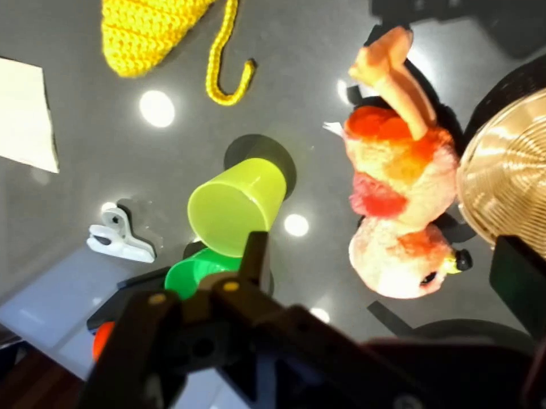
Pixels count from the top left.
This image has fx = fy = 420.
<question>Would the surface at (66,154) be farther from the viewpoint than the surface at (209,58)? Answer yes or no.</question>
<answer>Yes</answer>
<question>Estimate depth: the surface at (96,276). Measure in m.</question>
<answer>0.596m</answer>
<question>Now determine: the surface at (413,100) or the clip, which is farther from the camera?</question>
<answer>The clip</answer>
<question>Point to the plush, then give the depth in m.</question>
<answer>(397,181), 0.309m</answer>
